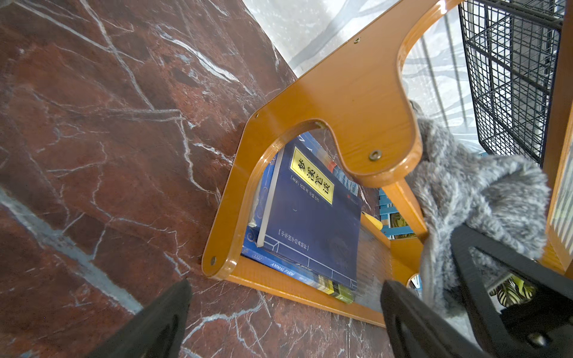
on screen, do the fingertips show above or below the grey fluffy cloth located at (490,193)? below
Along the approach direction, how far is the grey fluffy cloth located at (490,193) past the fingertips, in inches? 2.7 in
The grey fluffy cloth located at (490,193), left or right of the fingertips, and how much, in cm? right by 15.7 cm
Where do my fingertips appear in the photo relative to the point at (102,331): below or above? above
